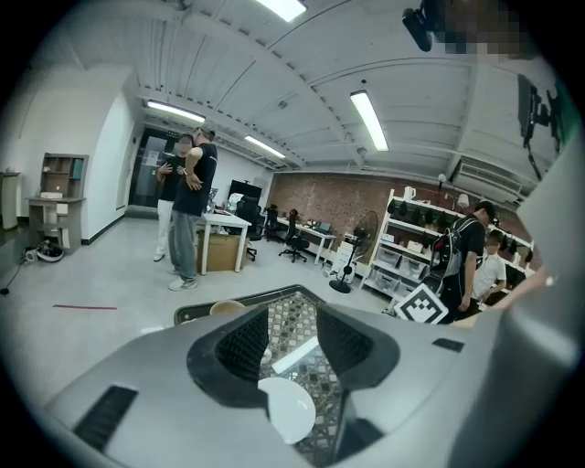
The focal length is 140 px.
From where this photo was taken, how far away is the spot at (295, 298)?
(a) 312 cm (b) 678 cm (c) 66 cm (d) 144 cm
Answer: c
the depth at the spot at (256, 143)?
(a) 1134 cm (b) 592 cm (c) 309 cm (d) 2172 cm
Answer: c
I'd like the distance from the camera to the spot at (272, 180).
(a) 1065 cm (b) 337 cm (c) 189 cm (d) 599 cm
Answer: d
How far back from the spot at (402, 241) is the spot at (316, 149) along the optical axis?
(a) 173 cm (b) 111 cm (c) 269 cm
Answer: b
